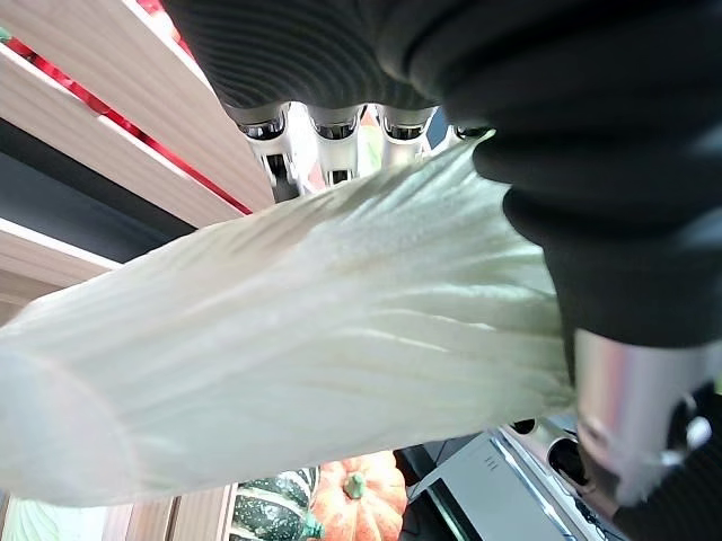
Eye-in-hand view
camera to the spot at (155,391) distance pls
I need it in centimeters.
Maybe 9.8 cm.
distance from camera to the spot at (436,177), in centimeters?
Looks like 9.1 cm.
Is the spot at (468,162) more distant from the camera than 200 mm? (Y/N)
N.
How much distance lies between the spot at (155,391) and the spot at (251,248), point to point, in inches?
Looks like 1.9 in.
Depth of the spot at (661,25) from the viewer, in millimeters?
Around 41 mm.
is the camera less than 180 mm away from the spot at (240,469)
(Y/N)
Y.
